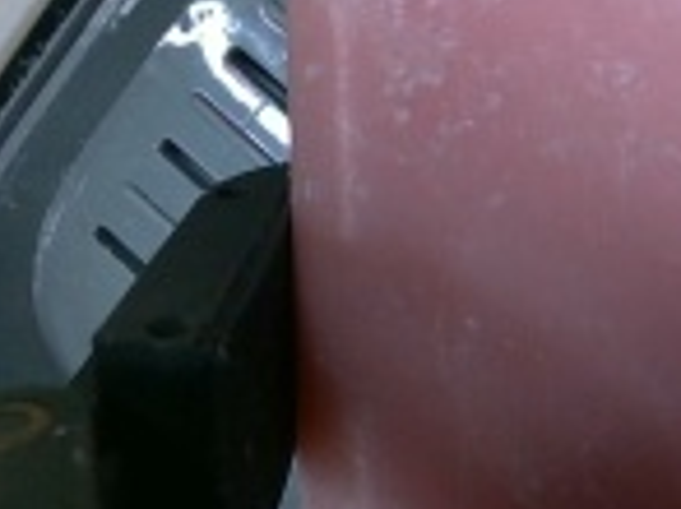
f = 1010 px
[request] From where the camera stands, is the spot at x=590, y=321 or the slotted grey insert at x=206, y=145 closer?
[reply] It looks like the spot at x=590, y=321 is nearer.
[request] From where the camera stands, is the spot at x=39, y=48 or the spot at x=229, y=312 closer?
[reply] It looks like the spot at x=229, y=312 is nearer.
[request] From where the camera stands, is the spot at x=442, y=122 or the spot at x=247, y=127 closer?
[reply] It looks like the spot at x=442, y=122 is nearer.
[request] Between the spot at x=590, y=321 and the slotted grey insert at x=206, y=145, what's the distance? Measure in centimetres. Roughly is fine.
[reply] approx 7 cm
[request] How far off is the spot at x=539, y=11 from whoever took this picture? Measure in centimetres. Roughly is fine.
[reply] 7 cm from the camera.
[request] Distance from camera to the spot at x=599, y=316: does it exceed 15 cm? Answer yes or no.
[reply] no
